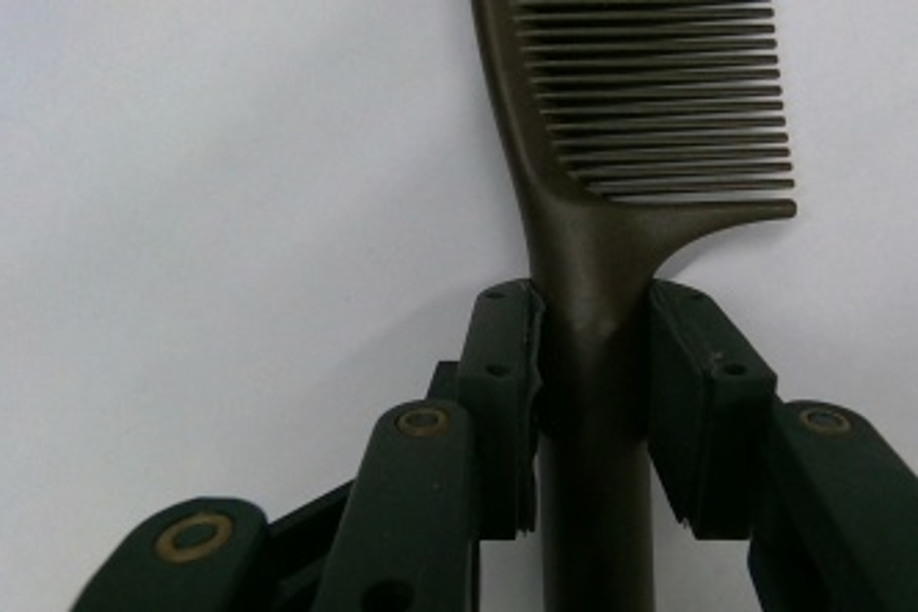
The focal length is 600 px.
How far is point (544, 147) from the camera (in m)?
0.09
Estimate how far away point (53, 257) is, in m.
0.11
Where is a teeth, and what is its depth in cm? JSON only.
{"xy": [651, 70], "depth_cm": 9.2}
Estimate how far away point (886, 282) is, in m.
0.10
